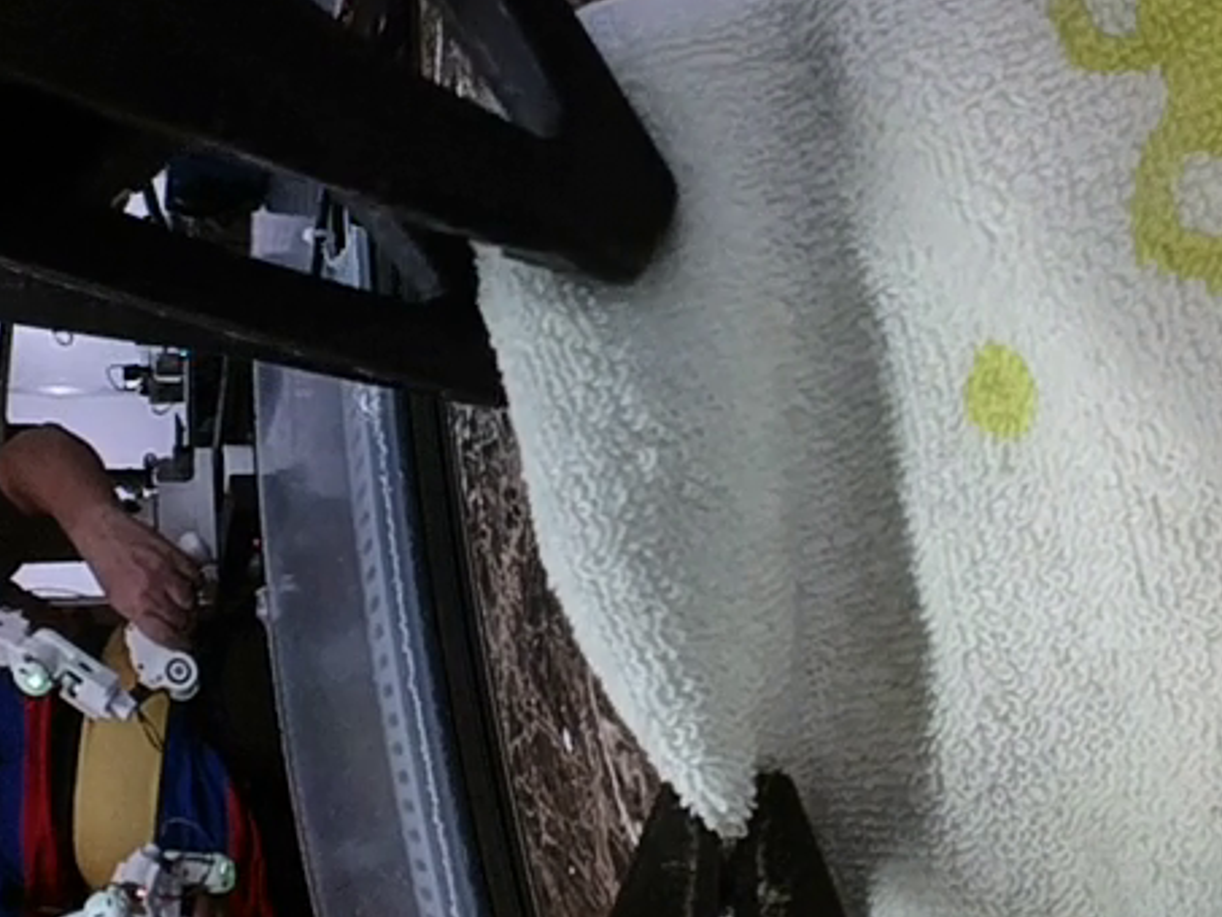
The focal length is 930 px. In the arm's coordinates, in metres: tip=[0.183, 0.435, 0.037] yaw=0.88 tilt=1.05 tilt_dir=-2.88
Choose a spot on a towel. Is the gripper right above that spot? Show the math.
Towel: pixel (1080, 459)
Where the gripper would land: (827, 785)
Error right in the picture ≈ 0.033 m
Error up in the picture ≈ 0.040 m
Picture right, in the arm's axes = (cos(yaw), sin(yaw)) = (cos(0.88), sin(0.88)) = (0.637, 0.771)
Picture up, in the arm's axes = (-sin(yaw), cos(yaw)) = (-0.771, 0.637)
Move = error right × picture right + error up × picture up = 0.033 × (0.637, 0.771) + 0.040 × (-0.771, 0.637) = (-0.010, 0.051) m
Goal = tip + move = (0.183, 0.435) + (-0.010, 0.051) = (0.173, 0.486) m
Distance to move = √((-0.010)² + 0.051²) = 0.052 m
Lined up (within 0.02 m)? 0.052 ≥ 0.02, so no
